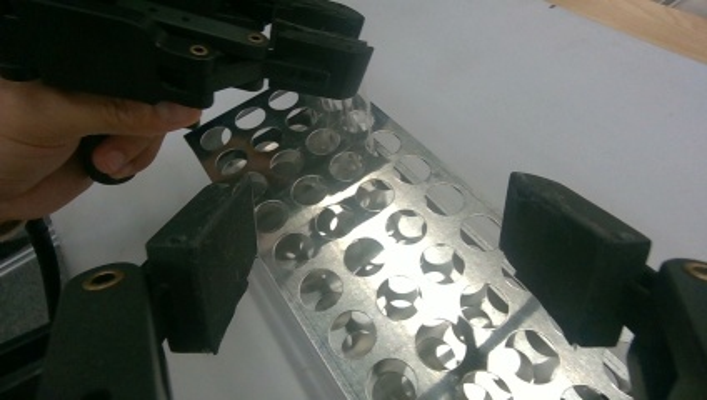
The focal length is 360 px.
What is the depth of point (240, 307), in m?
0.23
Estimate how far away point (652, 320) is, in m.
0.07
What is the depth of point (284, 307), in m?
0.23
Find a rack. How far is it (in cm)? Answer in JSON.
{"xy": [367, 250], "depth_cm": 16.0}
